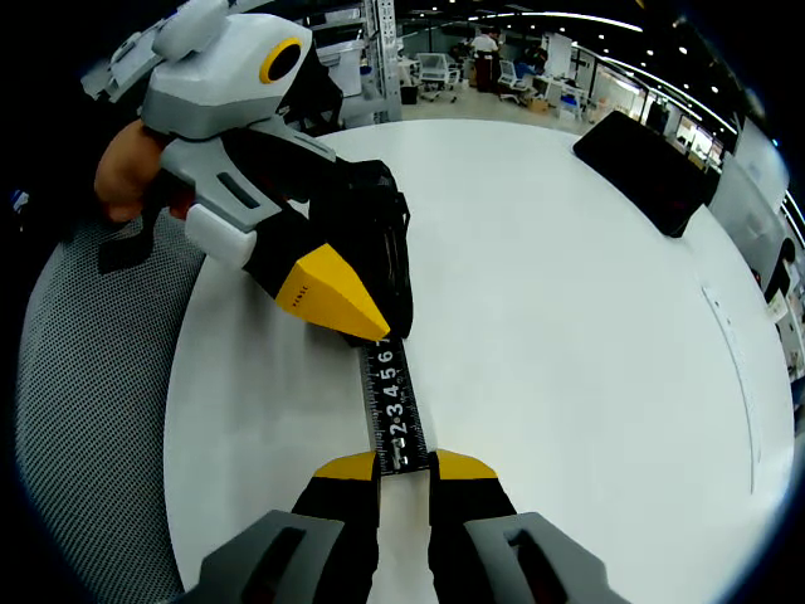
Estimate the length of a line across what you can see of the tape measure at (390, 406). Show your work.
True span ≈ 2.3 cm
Endpoints: (368, 412), (416, 401)
Span in pixels = √((416 - 368)² + (412 - 401)²) = 49 px
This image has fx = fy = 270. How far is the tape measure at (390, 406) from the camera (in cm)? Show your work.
Distance from the camera = focal length · true span / span in pixels = 270 · 2.3 / 49 = 12.7 cm
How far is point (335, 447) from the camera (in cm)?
13.3
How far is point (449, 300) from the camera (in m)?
0.181
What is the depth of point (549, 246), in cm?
20.5
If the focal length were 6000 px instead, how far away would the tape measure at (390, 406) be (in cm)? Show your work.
Distance from the camera = focal length · true span / span in pixels = 6000 · 2.3 / 49 = 281.6 cm
